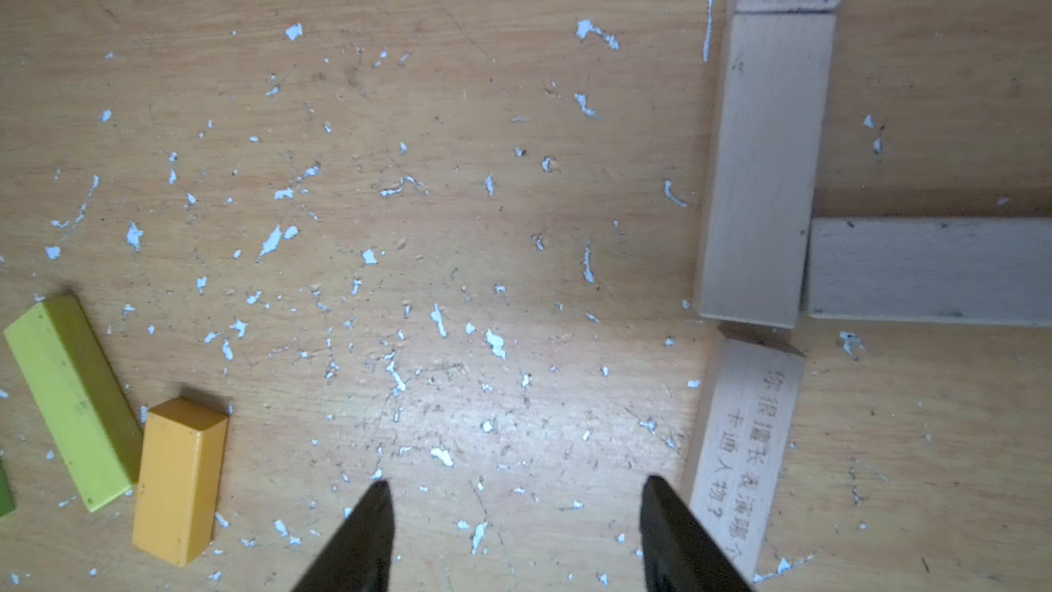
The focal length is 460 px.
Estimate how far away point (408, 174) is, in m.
0.181
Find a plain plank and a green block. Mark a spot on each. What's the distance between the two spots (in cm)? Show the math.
Plain plank: pixel (1016, 275), depth ~ 12.9 cm
Green block: pixel (90, 421), depth ~ 20.5 cm
Difference in the image plane ~ 33.5 cm
Depth difference = 20.5 - 12.9 = 7.6 cm
Distance = sqrt(difference in the image plane**2 + depth difference**2) = sqrt(33.5**2 + 7.6**2) = 34.4 cm
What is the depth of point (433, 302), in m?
0.182
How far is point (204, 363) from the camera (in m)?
0.206
